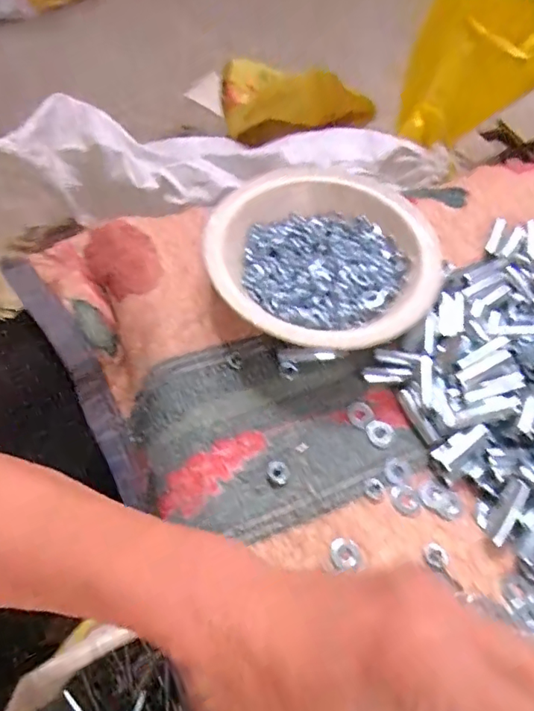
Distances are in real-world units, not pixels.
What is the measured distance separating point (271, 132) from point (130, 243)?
0.718 m

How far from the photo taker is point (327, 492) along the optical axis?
33.9cm

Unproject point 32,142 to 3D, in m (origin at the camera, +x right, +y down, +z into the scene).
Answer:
(-0.351, -0.318, 0.776)

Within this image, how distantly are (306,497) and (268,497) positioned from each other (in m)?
0.025

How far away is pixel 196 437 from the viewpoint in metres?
0.344

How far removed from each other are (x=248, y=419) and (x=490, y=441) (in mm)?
162

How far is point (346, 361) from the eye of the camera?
1.252 feet

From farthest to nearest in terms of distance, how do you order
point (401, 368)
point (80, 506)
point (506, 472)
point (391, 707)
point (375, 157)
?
point (375, 157), point (401, 368), point (506, 472), point (80, 506), point (391, 707)

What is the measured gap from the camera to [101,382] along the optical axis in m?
0.400

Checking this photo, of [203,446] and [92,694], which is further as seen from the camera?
[92,694]

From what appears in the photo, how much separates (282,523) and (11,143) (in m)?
0.680

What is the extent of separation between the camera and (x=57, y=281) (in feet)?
1.323

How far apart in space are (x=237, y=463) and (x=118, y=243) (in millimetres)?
208

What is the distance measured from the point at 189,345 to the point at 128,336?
5.2 centimetres

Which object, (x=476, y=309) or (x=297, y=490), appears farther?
(x=476, y=309)

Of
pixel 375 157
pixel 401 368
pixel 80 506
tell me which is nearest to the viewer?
pixel 80 506

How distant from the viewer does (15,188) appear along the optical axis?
3.522 feet

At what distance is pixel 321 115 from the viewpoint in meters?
1.052

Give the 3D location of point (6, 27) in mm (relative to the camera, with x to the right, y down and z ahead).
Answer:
(-624, -785, 1243)

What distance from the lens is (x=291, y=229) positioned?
41.6 centimetres

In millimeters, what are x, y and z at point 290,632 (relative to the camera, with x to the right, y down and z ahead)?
(8, 95, 178)

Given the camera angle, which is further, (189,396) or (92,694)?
(92,694)

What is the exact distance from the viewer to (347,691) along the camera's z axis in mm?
162
